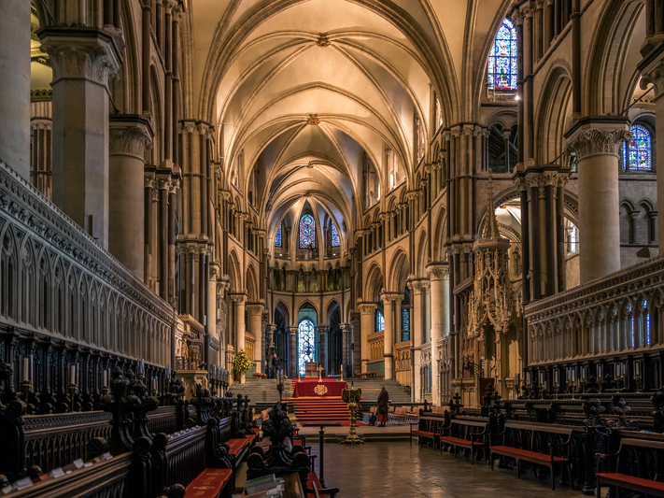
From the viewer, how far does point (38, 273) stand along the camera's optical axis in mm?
8912

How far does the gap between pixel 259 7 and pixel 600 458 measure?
2414 cm

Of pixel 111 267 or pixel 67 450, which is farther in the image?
pixel 111 267

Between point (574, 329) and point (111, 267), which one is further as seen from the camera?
point (574, 329)

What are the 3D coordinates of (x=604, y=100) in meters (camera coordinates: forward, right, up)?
(15.94, 5.57, 3.03)

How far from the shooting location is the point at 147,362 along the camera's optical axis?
50.8 feet

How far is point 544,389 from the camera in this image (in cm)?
1607

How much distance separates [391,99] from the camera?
3633 centimetres

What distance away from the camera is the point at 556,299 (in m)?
16.9

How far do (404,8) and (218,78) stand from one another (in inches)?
287

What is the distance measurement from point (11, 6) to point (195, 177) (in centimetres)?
1871

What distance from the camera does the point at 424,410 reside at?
62.2 ft

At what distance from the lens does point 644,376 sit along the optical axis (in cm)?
1227

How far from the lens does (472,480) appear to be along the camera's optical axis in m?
9.87

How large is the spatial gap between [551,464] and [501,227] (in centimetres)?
2908

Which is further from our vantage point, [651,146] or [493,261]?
[651,146]

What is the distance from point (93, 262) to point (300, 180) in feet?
133

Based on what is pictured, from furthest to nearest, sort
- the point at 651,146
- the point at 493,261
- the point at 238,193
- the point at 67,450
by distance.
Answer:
the point at 238,193, the point at 651,146, the point at 493,261, the point at 67,450

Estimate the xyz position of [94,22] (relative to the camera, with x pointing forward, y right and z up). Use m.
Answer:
(11.54, -3.52, 3.35)

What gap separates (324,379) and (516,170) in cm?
1523

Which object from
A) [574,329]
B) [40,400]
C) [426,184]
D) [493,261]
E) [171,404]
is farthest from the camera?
[426,184]

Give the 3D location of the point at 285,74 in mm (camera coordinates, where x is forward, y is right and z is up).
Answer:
(37020, -2218, 8294)

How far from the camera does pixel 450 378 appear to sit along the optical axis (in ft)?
93.3
